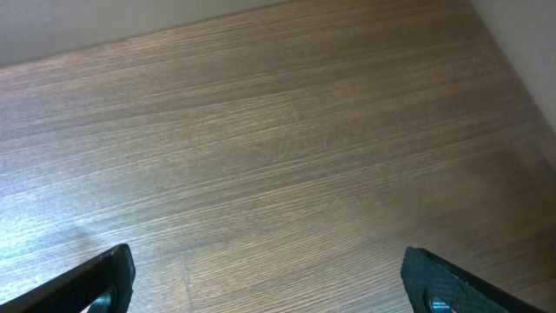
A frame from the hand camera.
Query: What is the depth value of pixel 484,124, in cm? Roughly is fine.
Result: 37 cm
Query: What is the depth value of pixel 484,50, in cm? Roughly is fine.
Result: 41 cm
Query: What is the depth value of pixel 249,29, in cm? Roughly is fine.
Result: 39 cm
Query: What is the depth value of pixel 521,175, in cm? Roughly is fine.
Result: 35 cm
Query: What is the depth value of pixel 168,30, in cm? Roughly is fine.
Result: 38 cm
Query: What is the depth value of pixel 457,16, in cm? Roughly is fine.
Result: 43 cm
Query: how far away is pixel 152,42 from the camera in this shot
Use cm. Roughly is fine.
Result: 38 cm
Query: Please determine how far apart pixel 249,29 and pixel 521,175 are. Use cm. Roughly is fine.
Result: 40 cm
